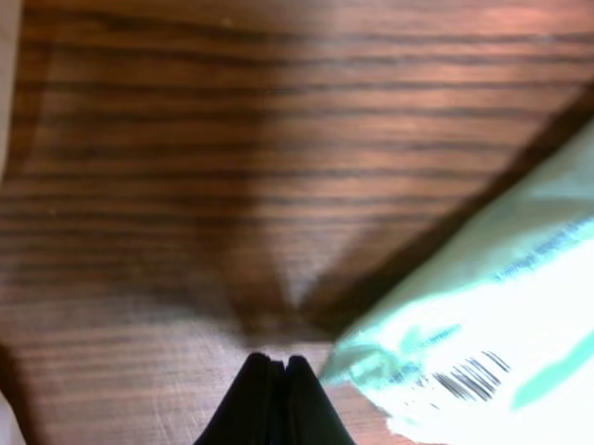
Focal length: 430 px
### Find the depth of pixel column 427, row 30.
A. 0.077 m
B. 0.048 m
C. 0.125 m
A. 0.077 m

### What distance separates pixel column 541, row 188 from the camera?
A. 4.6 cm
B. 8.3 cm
B. 8.3 cm

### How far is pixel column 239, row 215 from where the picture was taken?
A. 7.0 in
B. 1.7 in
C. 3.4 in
C. 3.4 in

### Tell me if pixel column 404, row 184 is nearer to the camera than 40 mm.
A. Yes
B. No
B. No

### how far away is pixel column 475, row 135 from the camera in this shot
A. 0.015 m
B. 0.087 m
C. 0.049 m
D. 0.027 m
B. 0.087 m

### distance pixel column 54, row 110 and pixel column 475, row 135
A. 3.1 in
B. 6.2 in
A. 3.1 in

